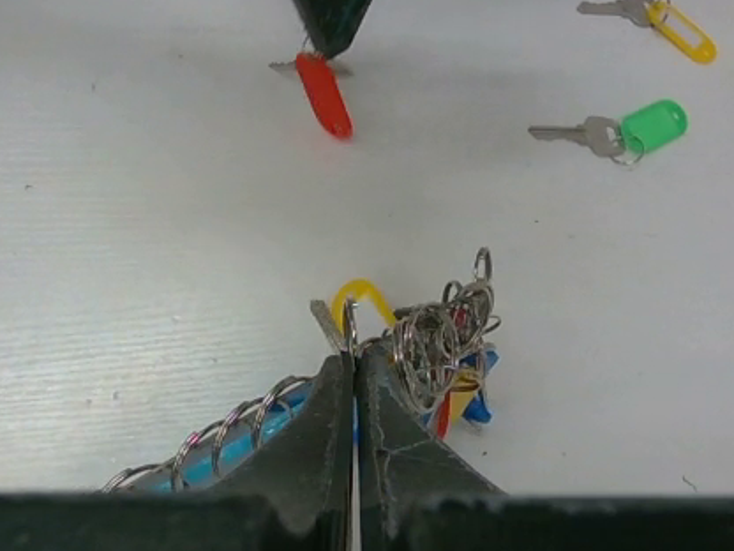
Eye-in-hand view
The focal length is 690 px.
Checking: how far is the spot at 329,249 from my camera right now? Answer in mm. Just the number.
310
How far away from the viewer does the spot at 554,239 sit? Answer in mm. Just the number.
335
What's the range from the camera to the spot at 452,172? Answer in mm. Just the number.
339
Say the depth of the spot at 655,281. Answer in mm. Just the number.
337
Compute the depth of the spot at 662,334 in camera coordinates. Answer in mm. Just the number.
325
Depth estimate for the spot at 717,308, please. Answer in mm. Just the number.
337
